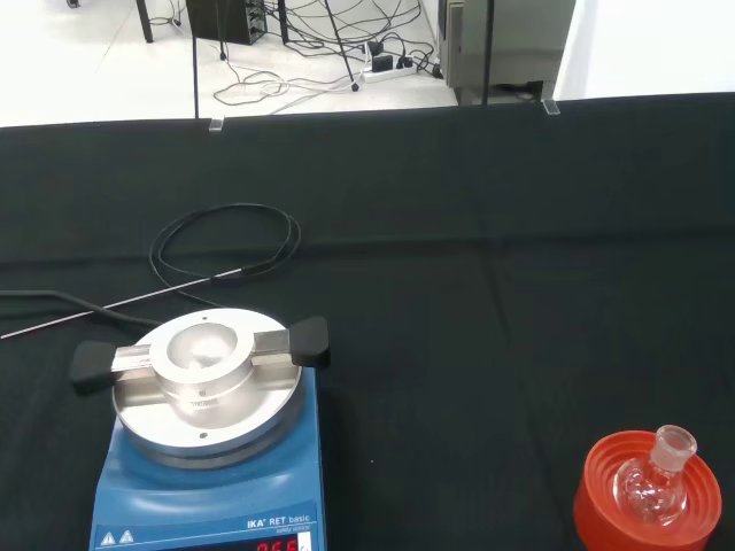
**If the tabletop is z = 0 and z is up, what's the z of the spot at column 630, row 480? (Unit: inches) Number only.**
1.9

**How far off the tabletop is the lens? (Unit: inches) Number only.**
19.5

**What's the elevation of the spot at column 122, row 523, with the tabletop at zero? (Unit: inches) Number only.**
2.4

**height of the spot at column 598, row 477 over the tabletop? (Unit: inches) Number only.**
1.7

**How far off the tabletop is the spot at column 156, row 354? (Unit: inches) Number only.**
4.9

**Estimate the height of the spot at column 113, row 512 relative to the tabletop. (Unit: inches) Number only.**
2.4

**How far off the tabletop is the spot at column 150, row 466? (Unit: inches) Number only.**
2.4

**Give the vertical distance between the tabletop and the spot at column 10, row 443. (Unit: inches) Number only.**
0.0

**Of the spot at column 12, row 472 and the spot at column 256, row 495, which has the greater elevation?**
spot at column 256, row 495

